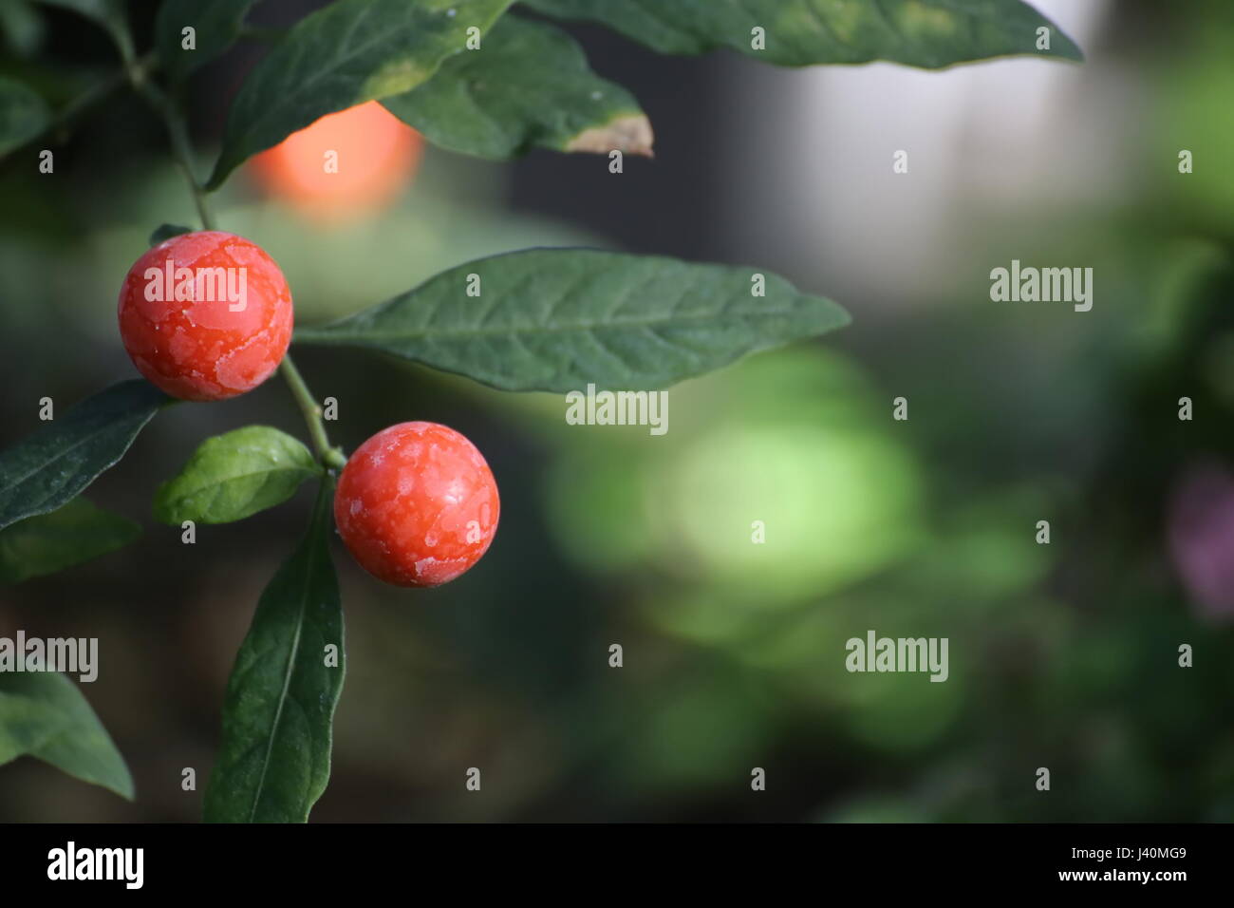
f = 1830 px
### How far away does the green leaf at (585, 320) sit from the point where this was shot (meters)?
About 0.159 meters.

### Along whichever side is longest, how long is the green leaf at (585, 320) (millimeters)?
About 48 millimeters.

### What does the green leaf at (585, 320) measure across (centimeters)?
1.2 centimeters or so.

